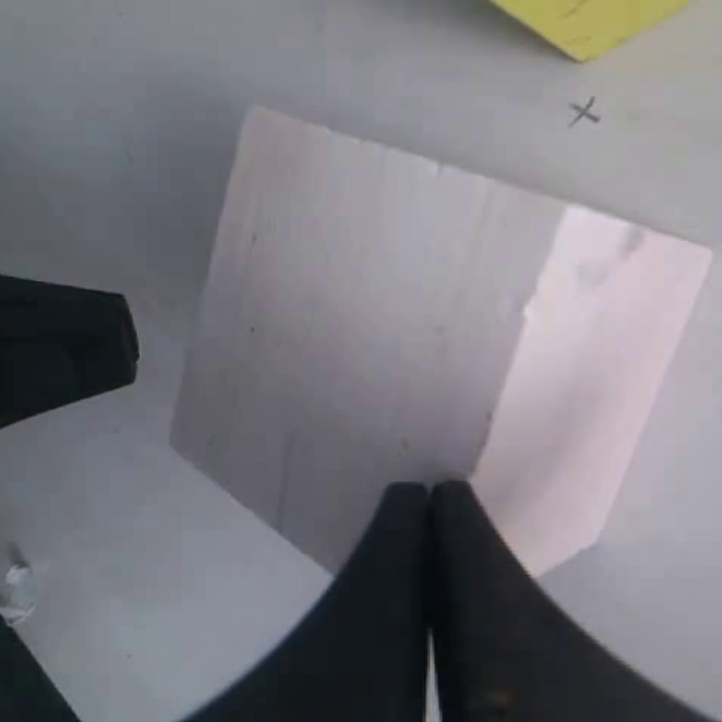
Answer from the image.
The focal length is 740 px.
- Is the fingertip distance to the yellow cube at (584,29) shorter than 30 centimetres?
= Yes.
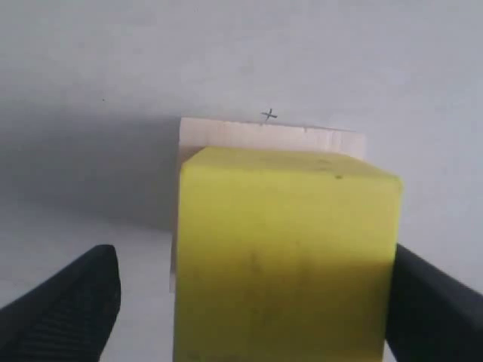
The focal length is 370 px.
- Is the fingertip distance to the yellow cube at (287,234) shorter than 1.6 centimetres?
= No.
